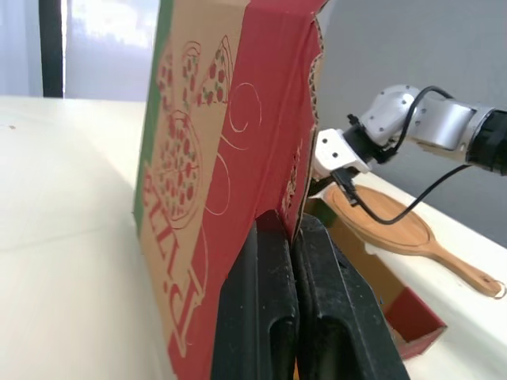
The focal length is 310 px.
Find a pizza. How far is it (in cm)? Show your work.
Pixel: (177, 180)
Edge pixels: (177, 111), (177, 228)
Apparent size = 228 − 111 = 117 px
Real size ≈ 7.5 cm
Depth = focal length × real size / apparent size = 310 × 7.5 / 117 = 19.9 cm
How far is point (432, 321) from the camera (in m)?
0.29
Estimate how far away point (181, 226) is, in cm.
19.0
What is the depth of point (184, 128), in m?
0.19
